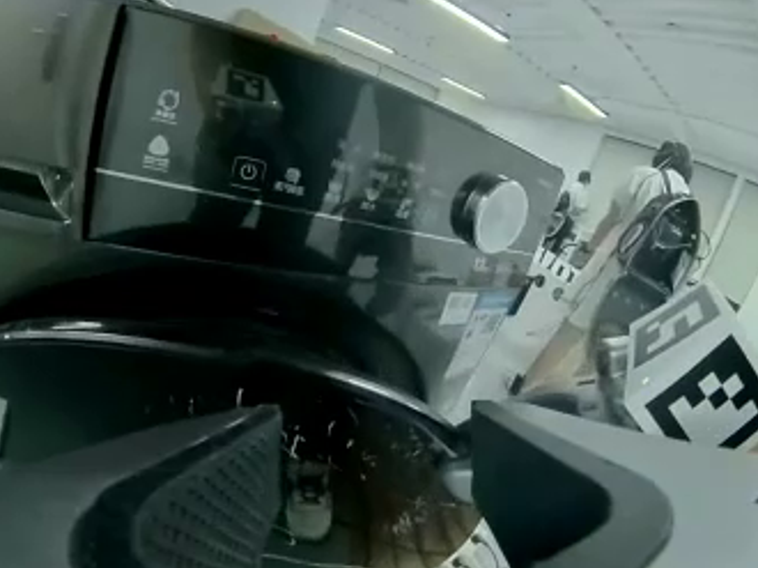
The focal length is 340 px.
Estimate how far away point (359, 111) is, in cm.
20.7
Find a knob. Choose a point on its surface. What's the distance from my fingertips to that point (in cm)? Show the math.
Where the fingertips would meet: pixel (403, 394), depth ≈ 11.0 cm
Knob: pixel (488, 219), depth ≈ 27.0 cm
Ahead = object depth - fingertip depth = 27.0 - 11.0 = 16.0 cm
Right of the fingertips ≈ 7.8 cm
Down from the fingertips ≈ -6.6 cm
Distance = sqrt(ahead^2 + right^2 + down^2) = sqrt(16.0^2 + 7.8^2 + (-6.6)^2) = 19.0 cm
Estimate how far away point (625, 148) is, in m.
5.081
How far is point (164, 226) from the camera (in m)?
0.184
